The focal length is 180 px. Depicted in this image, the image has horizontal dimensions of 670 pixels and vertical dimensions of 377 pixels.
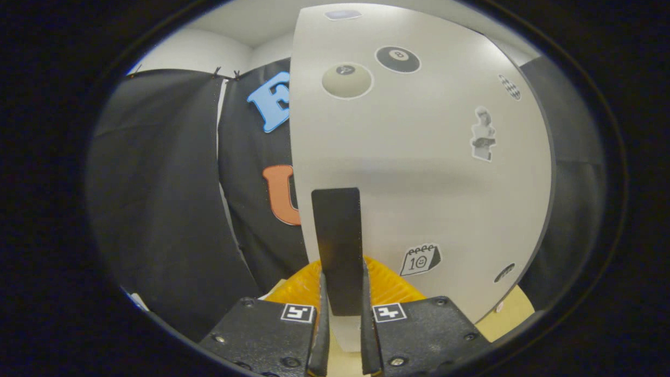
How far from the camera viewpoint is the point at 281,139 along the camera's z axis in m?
0.760

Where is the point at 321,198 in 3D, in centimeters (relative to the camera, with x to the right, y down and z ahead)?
(-0.9, 0.8, 11.2)

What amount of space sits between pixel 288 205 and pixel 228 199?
37.0 cm

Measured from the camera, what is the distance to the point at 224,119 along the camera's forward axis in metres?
0.791

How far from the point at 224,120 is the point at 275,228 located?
2.509ft

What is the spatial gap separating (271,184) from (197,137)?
0.479 m

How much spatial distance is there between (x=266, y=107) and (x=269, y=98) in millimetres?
59

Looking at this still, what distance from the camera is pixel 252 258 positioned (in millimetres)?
778

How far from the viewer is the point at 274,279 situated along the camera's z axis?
75.6 centimetres

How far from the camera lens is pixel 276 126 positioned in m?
0.754

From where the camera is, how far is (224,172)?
32.08 inches

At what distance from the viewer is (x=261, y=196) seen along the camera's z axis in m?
0.790

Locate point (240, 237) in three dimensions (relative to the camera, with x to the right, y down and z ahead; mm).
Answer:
(-498, 292, 787)

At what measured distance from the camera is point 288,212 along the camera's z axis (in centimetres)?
76.8

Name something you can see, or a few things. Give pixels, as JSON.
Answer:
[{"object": "shoe cabinet door", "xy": [423, 171]}, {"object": "white wall", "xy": [206, 49]}, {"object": "dark flat handle", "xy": [337, 247]}]
